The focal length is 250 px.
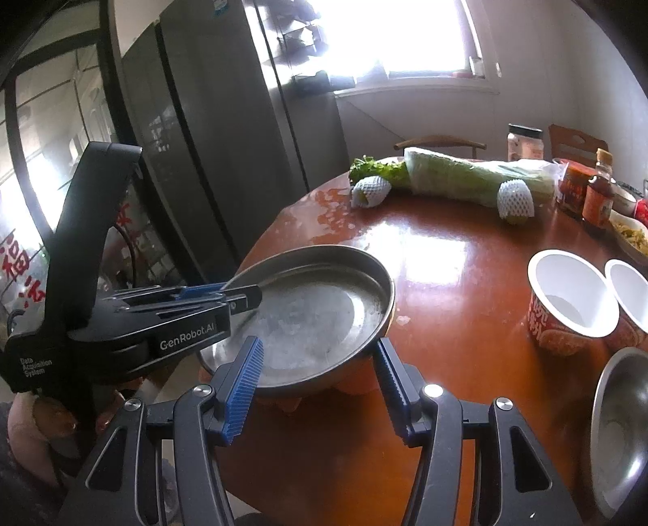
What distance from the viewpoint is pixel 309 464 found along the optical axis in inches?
5.50

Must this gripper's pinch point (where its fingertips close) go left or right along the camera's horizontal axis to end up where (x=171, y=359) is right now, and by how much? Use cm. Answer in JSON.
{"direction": "left", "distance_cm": 6.4}

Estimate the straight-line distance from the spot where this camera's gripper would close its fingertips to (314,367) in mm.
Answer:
23

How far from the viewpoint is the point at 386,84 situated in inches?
39.32

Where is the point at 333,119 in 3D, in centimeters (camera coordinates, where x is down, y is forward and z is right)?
(-82.1, 112.0, 7.3)

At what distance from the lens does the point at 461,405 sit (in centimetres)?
6.6

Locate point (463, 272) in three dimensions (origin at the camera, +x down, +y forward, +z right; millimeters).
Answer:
(-4, 249, 163)

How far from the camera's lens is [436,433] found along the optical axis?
56 mm

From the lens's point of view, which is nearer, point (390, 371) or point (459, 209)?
point (390, 371)

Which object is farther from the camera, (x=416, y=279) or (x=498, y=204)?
(x=498, y=204)

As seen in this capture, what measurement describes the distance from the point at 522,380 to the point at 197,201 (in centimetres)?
136.5

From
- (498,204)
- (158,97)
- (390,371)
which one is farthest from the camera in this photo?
(158,97)

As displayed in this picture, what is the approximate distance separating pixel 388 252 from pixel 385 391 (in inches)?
9.38

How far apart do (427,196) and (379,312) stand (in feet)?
1.134

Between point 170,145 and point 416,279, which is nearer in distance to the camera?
point 416,279

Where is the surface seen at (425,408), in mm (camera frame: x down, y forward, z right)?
(45, 72, 36)

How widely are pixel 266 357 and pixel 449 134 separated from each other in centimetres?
140.0

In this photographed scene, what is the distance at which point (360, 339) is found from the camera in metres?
0.149

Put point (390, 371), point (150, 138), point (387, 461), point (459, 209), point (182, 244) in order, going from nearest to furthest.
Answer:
point (390, 371) → point (387, 461) → point (459, 209) → point (150, 138) → point (182, 244)

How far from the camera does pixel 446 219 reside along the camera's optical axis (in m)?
0.342

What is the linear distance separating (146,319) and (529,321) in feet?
0.936

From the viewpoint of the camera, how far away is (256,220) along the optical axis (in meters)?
1.071

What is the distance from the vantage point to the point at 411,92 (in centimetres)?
97.4

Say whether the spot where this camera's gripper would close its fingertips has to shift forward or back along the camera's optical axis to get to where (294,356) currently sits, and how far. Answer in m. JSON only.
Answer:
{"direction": "forward", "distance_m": 0.026}

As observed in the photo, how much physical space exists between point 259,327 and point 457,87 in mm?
1423

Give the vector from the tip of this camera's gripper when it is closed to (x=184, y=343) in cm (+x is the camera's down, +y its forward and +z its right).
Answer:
(-0.7, -3.3, -6.1)

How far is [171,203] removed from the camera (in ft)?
4.085
